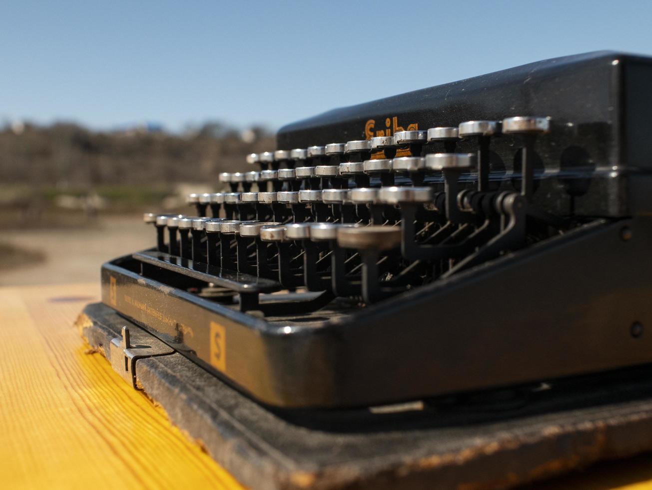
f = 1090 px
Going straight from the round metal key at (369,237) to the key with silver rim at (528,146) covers 0.068 m.
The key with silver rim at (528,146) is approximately 0.014 m in width.
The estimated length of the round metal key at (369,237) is 0.017 m.
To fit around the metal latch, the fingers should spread 0.019 m.
